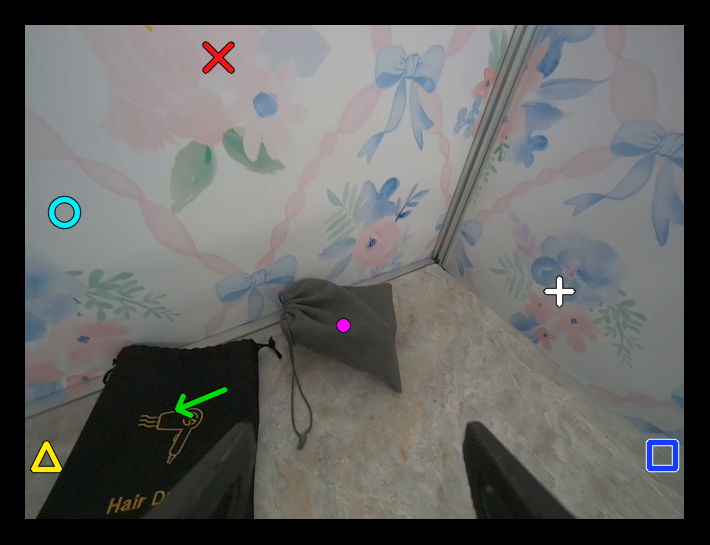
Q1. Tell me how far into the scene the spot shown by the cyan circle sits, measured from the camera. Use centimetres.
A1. 30

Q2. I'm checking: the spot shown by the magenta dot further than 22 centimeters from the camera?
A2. Yes.

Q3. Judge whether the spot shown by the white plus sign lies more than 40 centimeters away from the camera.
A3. Yes.

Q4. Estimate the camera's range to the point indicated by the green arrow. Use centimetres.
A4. 38

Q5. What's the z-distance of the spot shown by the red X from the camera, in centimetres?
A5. 30

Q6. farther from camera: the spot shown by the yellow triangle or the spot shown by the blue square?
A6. spot shown by the blue square

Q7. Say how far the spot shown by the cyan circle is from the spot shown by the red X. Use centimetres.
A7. 23

